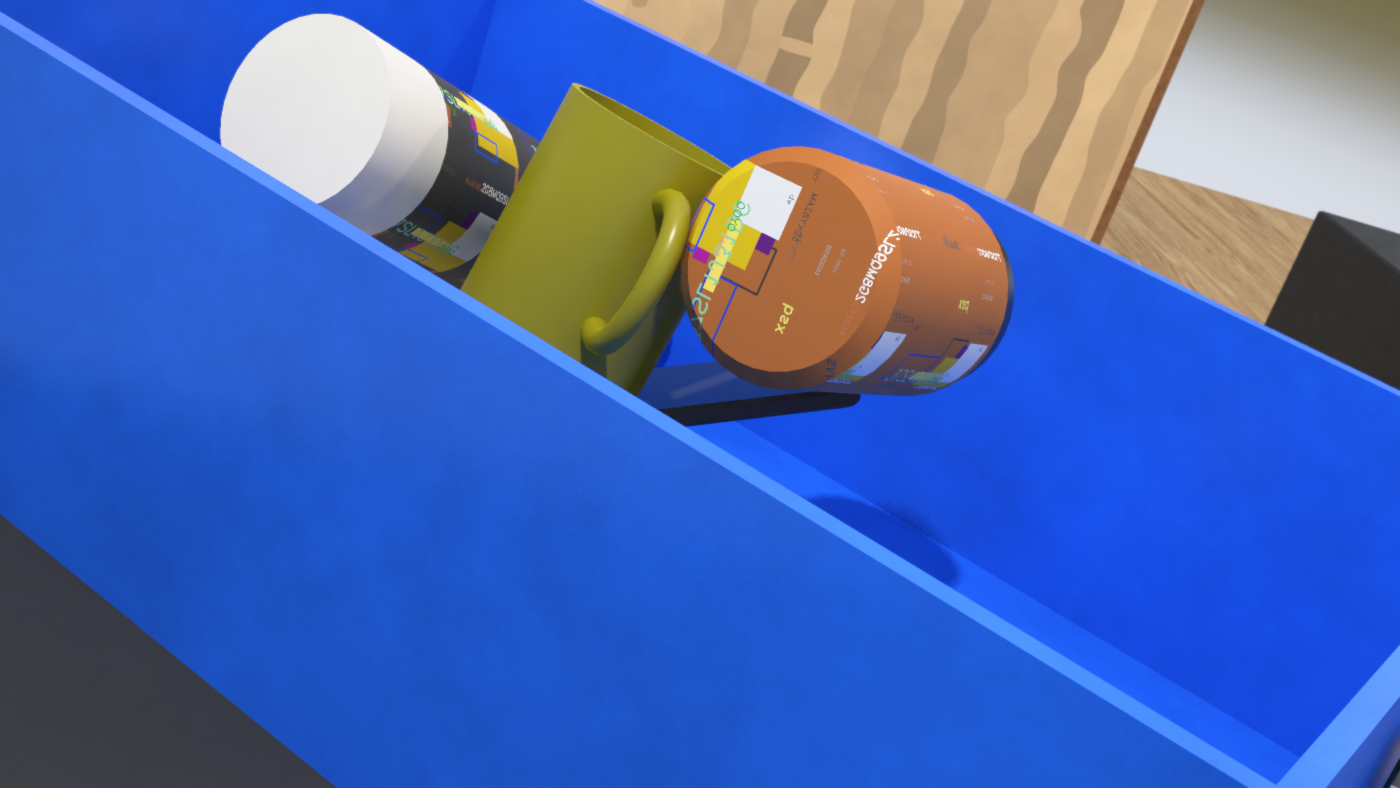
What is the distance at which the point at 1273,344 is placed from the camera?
0.774 m

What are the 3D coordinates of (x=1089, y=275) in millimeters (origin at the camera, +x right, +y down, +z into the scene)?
(178, -54, 816)

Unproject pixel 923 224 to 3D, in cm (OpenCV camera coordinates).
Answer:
(7.8, -5.9, 62.5)

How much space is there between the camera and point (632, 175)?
0.651m

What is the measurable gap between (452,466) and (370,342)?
0.152ft

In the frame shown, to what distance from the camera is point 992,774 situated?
17.21 inches

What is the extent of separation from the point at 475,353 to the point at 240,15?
1.314 feet

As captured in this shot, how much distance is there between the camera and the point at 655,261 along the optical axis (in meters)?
0.625

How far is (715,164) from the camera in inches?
28.32

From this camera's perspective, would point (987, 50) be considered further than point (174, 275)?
Yes

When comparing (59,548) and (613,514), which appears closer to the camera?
(613,514)

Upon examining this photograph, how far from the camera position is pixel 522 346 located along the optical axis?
0.500 m

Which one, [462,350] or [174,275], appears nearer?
[462,350]

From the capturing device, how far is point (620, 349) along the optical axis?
672 millimetres

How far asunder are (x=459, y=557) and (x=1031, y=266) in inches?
15.54

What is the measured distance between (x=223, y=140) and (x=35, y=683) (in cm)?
21.8

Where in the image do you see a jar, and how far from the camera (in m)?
(842, 278), 0.602 m

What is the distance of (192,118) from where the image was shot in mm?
847
